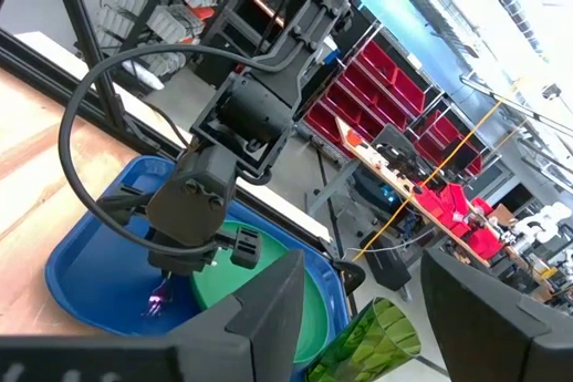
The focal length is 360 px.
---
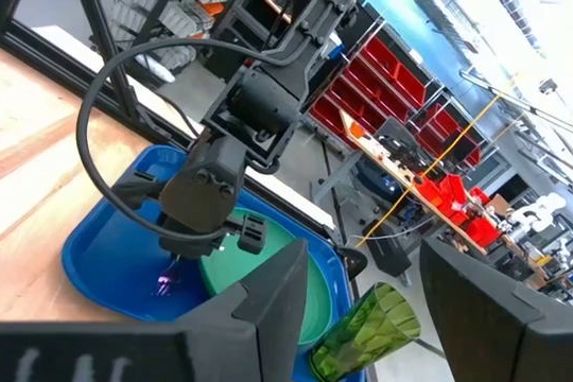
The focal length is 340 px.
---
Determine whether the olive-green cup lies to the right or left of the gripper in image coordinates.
right
